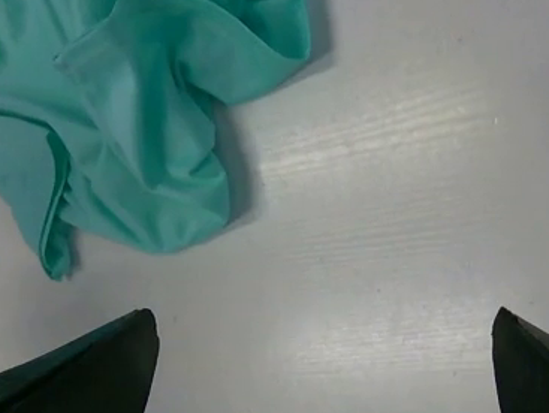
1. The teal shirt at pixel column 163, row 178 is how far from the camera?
40.9 centimetres
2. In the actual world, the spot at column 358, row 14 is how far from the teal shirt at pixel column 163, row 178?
16.6 centimetres
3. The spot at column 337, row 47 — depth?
37.6 centimetres
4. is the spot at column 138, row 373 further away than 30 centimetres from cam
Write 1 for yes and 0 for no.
0
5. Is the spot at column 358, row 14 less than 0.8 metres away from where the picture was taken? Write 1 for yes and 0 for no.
1
